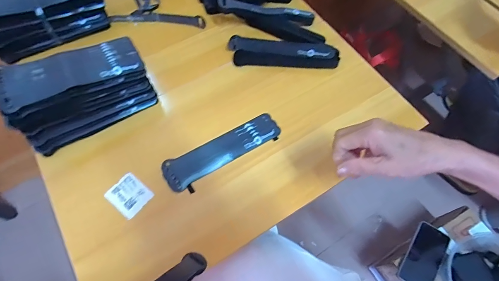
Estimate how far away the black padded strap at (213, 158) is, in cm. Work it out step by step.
Endpoints: (167, 182), (280, 128)
True size ≈ 20.5 cm
Size in pixels = √((280 - 167)² + (182 - 128)²) = 125 px
Focal length ≈ 300 px
Distance from the camera = focal length × true size / size in pixels = 300 × 20.5 / 125 = 49.2 cm
